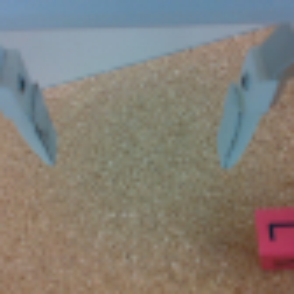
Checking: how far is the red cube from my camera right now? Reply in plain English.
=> Looking through the camera, the red cube is about 25.7 centimetres away.
